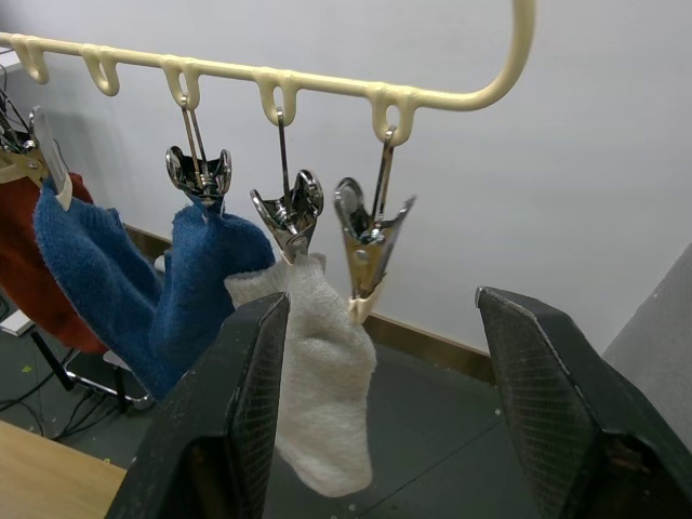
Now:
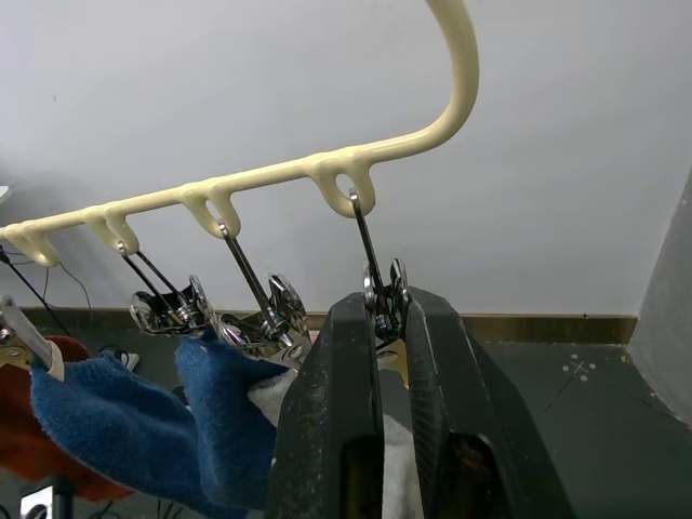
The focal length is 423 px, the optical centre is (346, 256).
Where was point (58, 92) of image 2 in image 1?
out of view
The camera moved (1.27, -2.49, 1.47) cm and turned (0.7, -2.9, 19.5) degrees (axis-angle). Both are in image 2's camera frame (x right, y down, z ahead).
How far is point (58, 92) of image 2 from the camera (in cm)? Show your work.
Match in image 1: out of view, so can't triangulate
Depth ≈ 84.9 cm
